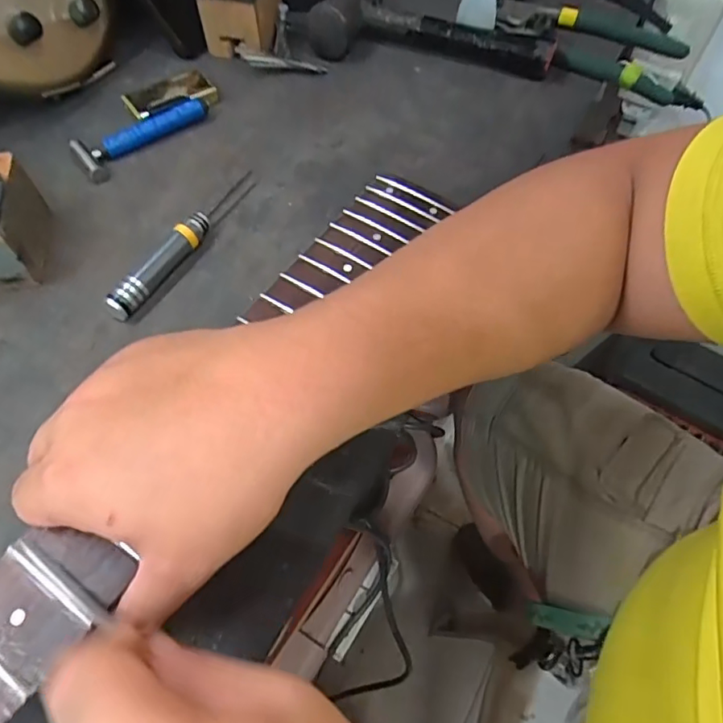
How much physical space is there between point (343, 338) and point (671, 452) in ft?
1.30

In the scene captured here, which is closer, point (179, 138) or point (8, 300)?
point (8, 300)

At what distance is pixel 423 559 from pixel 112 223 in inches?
32.78

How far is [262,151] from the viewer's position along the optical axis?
41.5 cm

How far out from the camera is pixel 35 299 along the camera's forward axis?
34.2cm

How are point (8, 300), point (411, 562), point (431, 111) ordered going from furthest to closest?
1. point (411, 562)
2. point (431, 111)
3. point (8, 300)

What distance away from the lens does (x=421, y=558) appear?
1006 mm

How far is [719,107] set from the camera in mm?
602

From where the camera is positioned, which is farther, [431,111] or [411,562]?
[411,562]

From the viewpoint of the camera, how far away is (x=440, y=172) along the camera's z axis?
15.96 inches

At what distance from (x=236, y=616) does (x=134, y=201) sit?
0.29 m

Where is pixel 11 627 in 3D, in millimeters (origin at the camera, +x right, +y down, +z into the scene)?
(-140, 106, 215)

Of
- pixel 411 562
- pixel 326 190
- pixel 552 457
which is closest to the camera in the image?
pixel 326 190

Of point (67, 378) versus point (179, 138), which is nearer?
point (67, 378)

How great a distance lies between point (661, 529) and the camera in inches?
17.65

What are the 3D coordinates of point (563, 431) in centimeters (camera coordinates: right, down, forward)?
(19.2, 6.6, 51.0)

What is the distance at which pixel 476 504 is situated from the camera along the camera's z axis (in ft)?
2.25

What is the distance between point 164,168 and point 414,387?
28.0 centimetres

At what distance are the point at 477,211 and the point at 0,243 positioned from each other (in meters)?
0.28

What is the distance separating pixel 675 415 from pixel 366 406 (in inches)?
31.63

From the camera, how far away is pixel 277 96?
0.45m

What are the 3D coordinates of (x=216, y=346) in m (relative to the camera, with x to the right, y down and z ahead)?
(-0.063, -0.006, 0.235)

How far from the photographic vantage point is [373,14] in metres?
0.48
